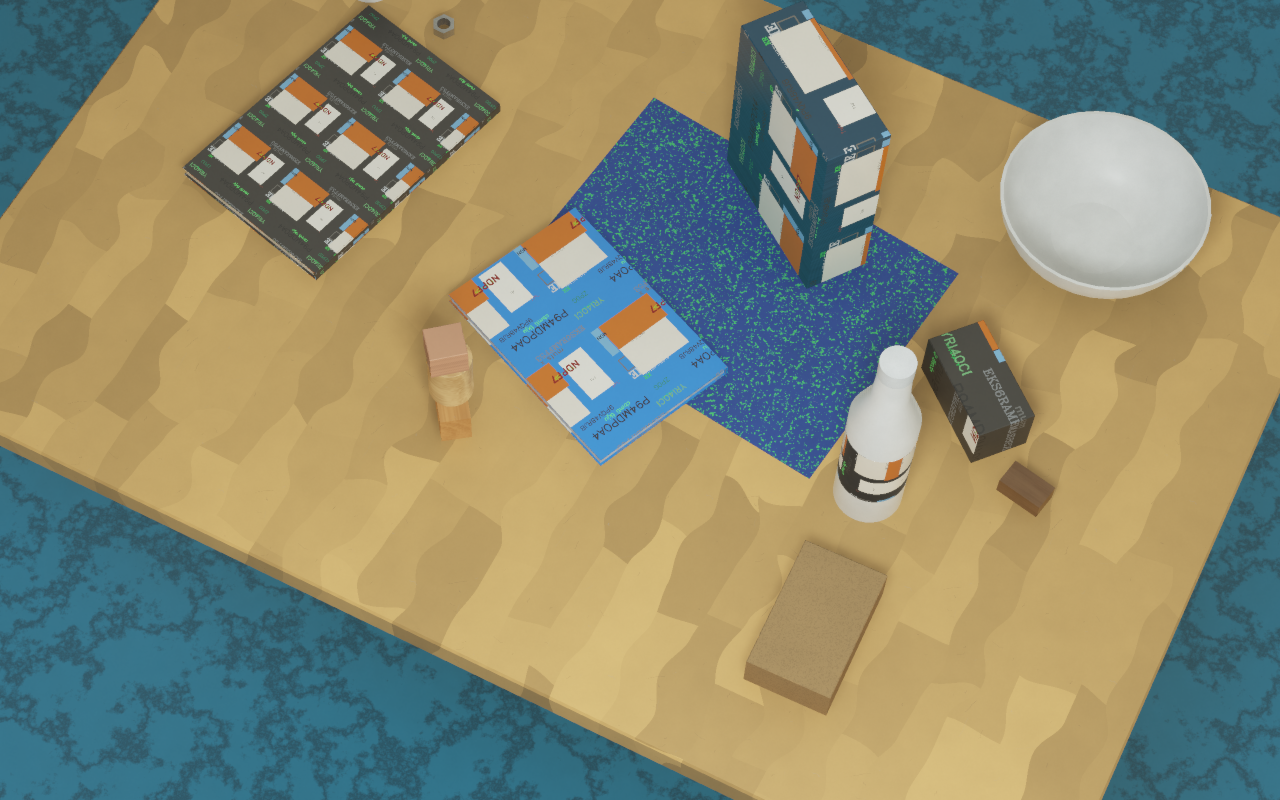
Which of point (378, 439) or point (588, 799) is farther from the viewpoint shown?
point (588, 799)

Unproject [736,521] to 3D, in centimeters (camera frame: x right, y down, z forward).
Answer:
(8.3, 10.4, 227.6)

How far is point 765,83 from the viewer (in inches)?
89.16

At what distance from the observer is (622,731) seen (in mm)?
2184

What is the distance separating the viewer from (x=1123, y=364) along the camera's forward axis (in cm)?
235.9

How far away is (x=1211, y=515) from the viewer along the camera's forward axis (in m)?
2.292

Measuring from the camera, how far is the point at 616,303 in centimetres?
236.0

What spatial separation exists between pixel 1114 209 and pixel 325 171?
720 millimetres

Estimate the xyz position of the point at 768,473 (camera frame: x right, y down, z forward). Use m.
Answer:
(0.111, 0.064, 2.299)

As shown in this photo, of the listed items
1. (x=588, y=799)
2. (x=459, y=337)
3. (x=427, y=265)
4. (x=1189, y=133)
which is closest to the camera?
(x=459, y=337)

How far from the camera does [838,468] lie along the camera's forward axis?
2248 mm

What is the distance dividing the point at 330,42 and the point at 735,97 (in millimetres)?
401

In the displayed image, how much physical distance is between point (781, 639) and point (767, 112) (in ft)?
1.499

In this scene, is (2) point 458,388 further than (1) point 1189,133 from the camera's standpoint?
No

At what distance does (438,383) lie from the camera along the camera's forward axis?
2.248 metres

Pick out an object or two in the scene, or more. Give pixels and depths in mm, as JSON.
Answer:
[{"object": "bowl", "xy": [1104, 204], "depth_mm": 2433}, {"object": "book", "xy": [588, 335], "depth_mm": 2344}]

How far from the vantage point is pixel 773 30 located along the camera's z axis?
7.416 feet

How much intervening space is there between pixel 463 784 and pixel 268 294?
2.794ft
